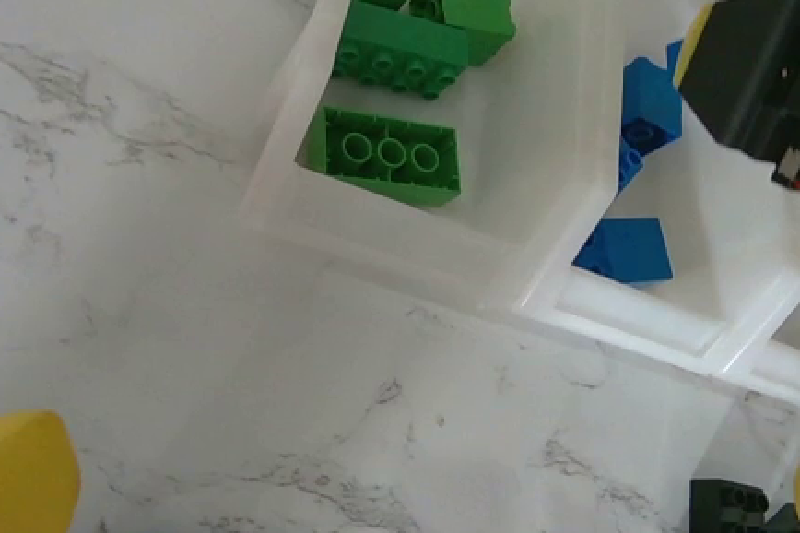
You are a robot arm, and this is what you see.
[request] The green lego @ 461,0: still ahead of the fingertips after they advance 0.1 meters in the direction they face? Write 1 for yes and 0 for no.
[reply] 1
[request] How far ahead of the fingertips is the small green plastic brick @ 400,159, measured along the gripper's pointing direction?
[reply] Around 0.217 meters
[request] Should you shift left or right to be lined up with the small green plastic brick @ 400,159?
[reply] Left
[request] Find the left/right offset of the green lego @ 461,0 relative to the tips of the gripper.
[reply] 0.009 meters right
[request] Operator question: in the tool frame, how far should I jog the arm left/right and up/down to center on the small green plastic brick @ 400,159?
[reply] 0.017 meters left; 0.054 meters down
